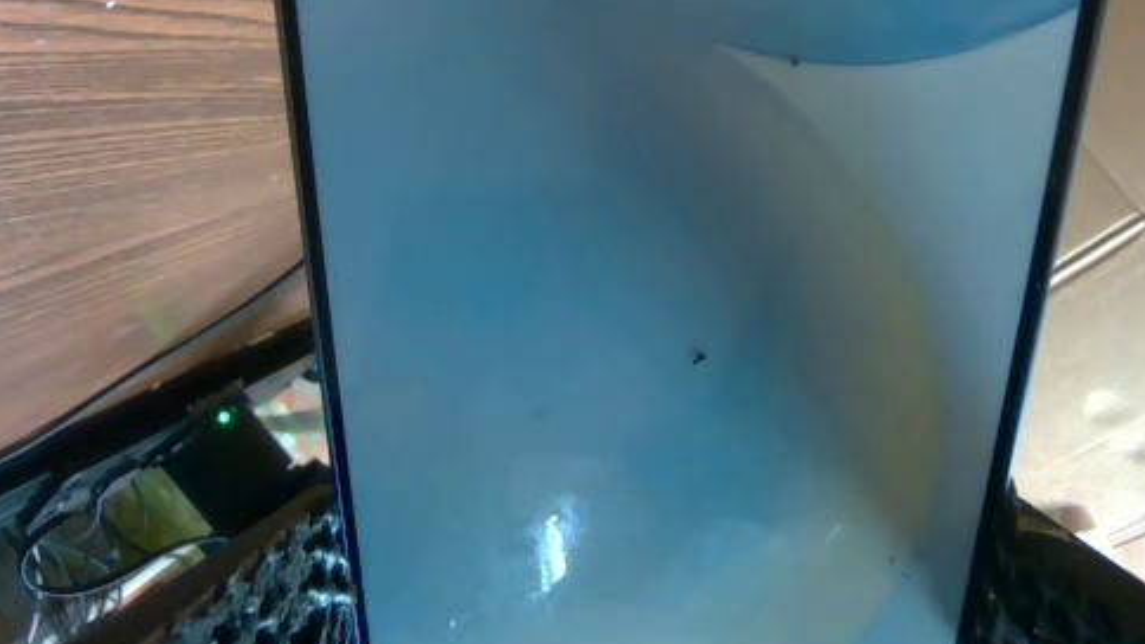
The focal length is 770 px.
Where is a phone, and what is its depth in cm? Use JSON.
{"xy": [687, 53], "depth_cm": 7.1}
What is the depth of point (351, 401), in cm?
8.2
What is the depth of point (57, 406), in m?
0.401
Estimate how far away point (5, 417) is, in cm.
37.2
